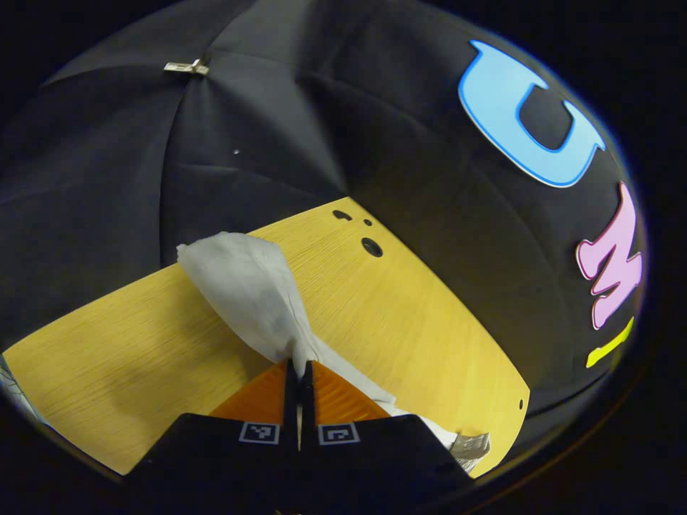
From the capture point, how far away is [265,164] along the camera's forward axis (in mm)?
467

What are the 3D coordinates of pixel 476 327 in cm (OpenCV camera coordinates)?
(34.1, 19.2, 48.0)

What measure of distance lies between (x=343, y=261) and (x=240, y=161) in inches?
13.60

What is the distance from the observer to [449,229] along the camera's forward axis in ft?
1.465

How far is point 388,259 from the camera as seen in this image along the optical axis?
46.0 cm

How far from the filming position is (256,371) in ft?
0.569

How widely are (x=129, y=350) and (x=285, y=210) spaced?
1.680ft

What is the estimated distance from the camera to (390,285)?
0.399m

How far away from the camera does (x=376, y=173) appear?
463 mm

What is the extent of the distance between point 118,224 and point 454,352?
2.336ft

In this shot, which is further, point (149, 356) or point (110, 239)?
point (110, 239)

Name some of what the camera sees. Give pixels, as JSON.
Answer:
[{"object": "white trousers", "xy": [257, 293]}]

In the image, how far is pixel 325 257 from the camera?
1.168ft

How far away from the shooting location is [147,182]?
0.300m

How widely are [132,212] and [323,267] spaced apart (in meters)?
0.403

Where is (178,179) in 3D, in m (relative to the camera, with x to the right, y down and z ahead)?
(-0.343, -0.198, 0.370)

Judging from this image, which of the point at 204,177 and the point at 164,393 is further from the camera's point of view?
the point at 204,177

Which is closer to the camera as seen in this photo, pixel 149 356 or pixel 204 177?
pixel 149 356
